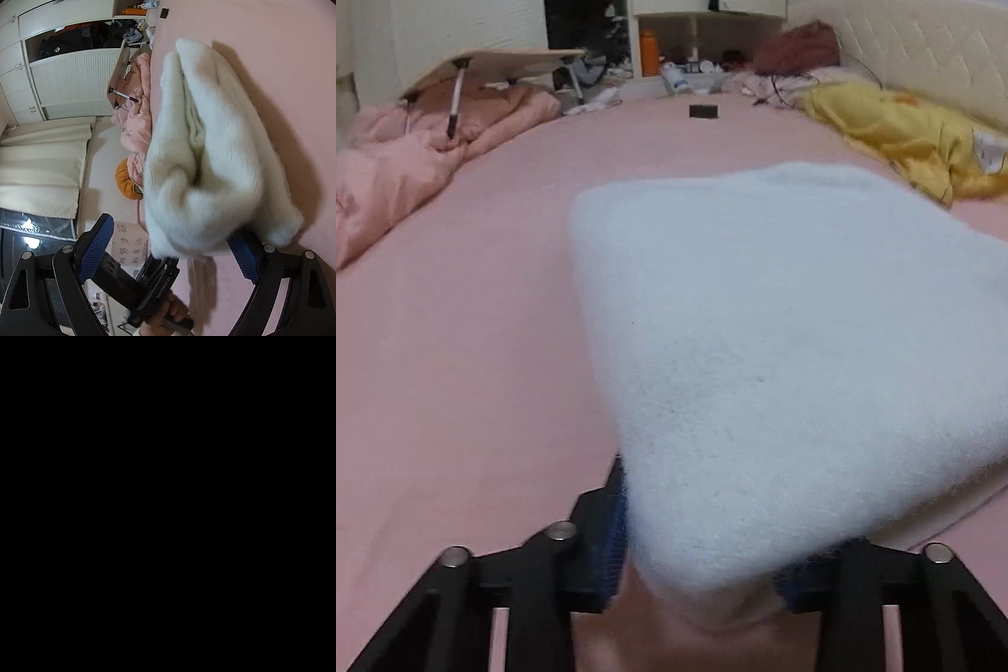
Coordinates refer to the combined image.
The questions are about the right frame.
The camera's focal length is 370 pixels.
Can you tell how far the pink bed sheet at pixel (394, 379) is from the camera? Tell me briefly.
Somewhere near 0.228 meters.

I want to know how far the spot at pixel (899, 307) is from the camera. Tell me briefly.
Roughly 0.115 meters from the viewpoint.

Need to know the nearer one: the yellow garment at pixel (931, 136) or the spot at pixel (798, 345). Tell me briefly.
The closer one is the spot at pixel (798, 345).

